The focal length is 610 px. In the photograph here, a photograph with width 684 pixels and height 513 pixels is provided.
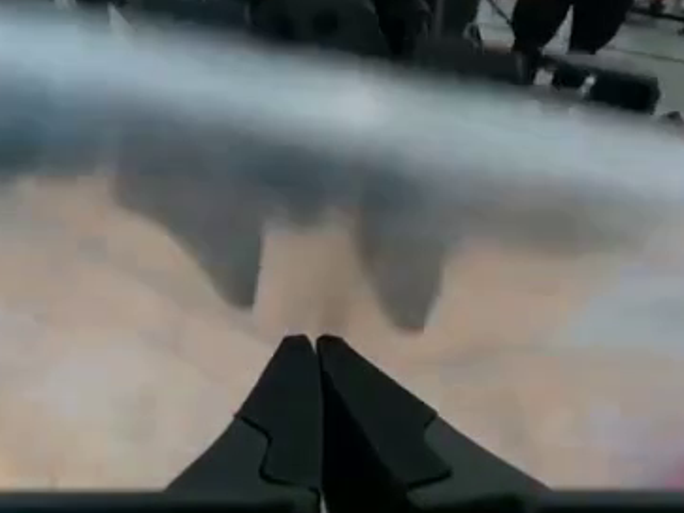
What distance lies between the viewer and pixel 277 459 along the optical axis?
6.3 centimetres

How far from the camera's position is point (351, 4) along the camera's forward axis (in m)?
0.164

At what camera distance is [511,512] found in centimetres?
4.1

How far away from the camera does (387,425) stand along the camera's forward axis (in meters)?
0.073

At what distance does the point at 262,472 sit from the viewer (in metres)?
0.060

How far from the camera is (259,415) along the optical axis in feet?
0.239

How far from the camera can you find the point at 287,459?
2.49 inches

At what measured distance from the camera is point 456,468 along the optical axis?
6.4 centimetres

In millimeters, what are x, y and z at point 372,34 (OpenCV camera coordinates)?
(7, -59, 166)

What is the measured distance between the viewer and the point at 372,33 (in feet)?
0.543
